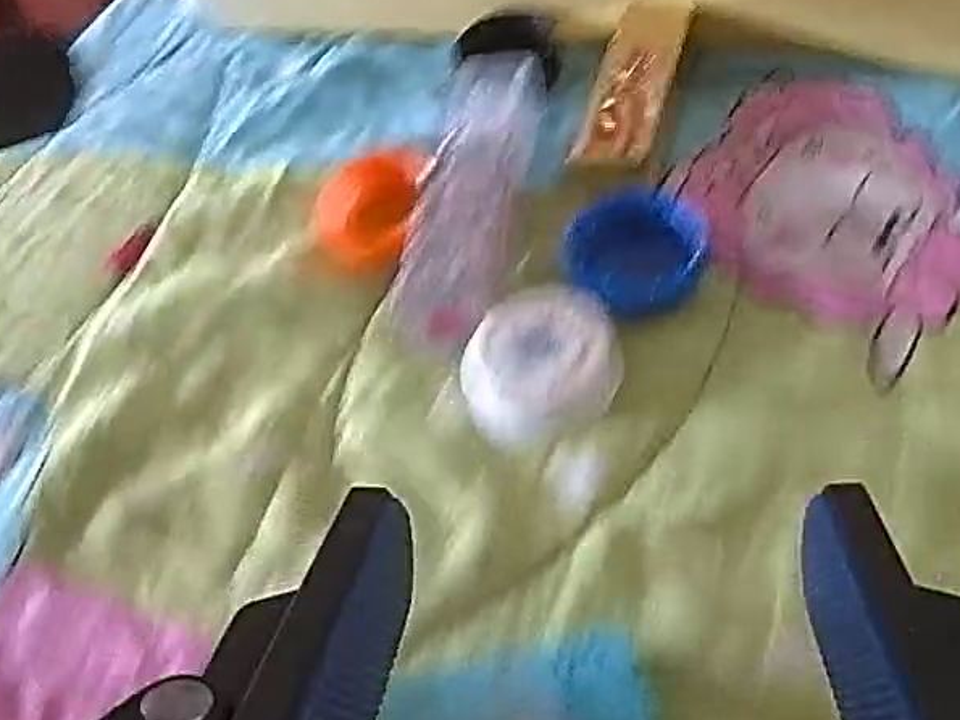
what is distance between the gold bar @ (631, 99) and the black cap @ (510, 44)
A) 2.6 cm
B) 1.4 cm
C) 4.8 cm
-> C)
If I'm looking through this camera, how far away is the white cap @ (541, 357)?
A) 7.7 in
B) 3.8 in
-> A)
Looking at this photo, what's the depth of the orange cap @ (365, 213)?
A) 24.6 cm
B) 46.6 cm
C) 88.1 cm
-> A)
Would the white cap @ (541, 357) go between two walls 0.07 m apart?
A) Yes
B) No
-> A)
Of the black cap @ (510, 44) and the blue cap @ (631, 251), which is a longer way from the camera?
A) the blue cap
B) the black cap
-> B)
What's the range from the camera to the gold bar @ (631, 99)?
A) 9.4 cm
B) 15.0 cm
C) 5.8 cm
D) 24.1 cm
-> D)
